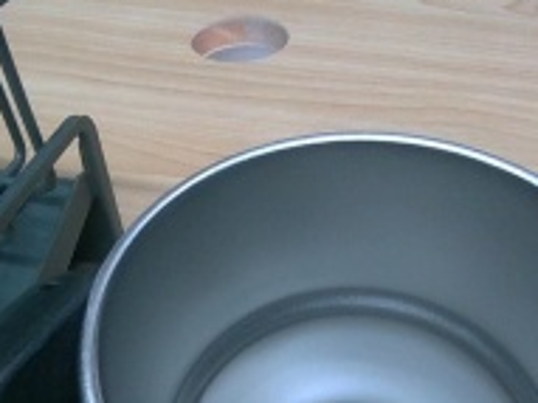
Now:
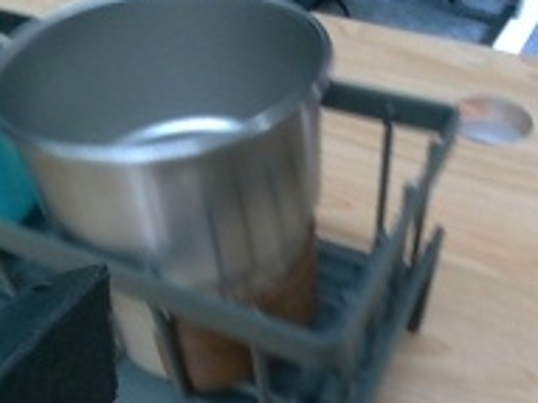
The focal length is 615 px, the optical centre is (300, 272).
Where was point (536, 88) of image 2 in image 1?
[296, 4]
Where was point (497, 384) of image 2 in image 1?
hidden
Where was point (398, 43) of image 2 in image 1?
out of view
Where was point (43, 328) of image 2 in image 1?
on the gripper
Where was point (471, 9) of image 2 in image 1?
out of view
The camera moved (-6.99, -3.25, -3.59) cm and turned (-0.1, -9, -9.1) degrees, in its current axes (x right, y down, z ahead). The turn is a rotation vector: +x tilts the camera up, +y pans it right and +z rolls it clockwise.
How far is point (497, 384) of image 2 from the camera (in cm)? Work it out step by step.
Same point in image 1: hidden, so can't triangulate
Depth by eye ≈ 22.8 cm
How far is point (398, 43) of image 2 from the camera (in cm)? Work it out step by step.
Same point in image 1: out of view, so can't triangulate
Depth by eye ≈ 41.5 cm
